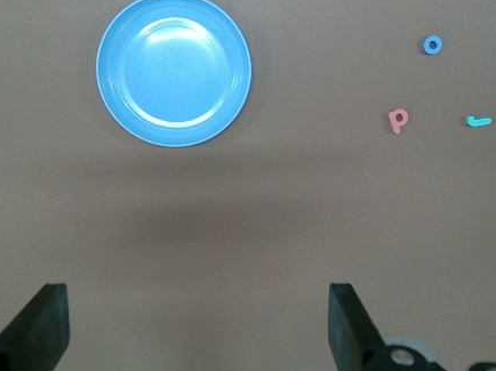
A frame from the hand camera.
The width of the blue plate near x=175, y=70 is 19.9 cm.
